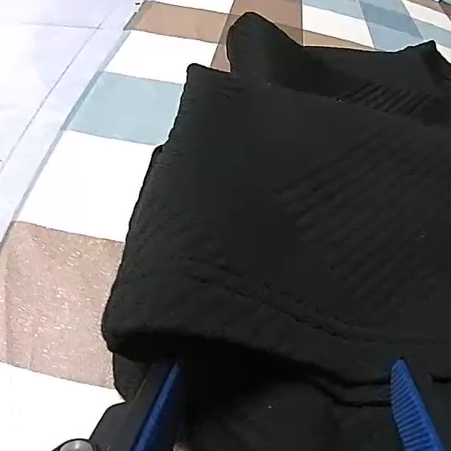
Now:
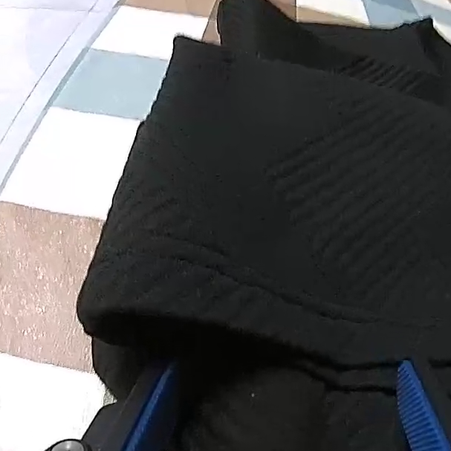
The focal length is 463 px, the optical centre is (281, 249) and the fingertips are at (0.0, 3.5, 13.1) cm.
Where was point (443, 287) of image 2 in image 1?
[441, 304]
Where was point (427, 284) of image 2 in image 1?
[426, 300]
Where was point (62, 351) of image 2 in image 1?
[82, 368]
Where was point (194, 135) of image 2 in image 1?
[213, 164]
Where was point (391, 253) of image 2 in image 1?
[393, 272]
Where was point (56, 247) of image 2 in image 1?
[75, 266]
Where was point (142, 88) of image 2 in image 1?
[156, 112]
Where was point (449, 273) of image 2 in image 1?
[447, 291]
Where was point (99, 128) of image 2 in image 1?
[114, 151]
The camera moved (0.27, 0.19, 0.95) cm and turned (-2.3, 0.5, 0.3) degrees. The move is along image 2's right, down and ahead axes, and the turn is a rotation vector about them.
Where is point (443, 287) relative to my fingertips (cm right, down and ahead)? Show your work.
Same point in image 1: (441, 304)
Lens distortion: small
With the camera's turn undone = (441, 304) rotated by (2.3, -0.5, -0.3) degrees = (436, 284)
Shift in x = 436 - 443 = -7 px, too small to triangulate
Depth by eye ≈ 14.3 cm
Right of the camera ≈ 5.2 cm
Down from the camera ≈ 1.3 cm
From the fingertips = (right, down, depth) - fingertips = (5.2, 1.3, 14.3) - (0.0, 3.5, 13.1) = (5.2, -2.2, 1.2) cm
Would closing now pinch that exact spot? no
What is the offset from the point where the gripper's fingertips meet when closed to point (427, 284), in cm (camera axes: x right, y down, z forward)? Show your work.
Same point in image 1: (426, 300)
Lens distortion: small
With the camera's turn undone = (426, 300) rotated by (2.3, -0.5, -0.3) degrees = (421, 280)
Shift in x = 421 - 427 = -6 px, too small to triangulate
Depth by eye ≈ 14.2 cm
Right of the camera = (x - centre x) × depth / focal length = (427 - 281) × 14.2 / 463 = 4.5 cm
Down from the camera = (y - centre y) × depth / focal length = (284 - 249) × 14.2 / 463 = 1.1 cm
From the fingertips = (right, down, depth) - fingertips = (4.5, 1.1, 14.2) - (0.0, 3.5, 13.1) = (4.5, -2.4, 1.1) cm
Would closing now pinch that exact spot? no
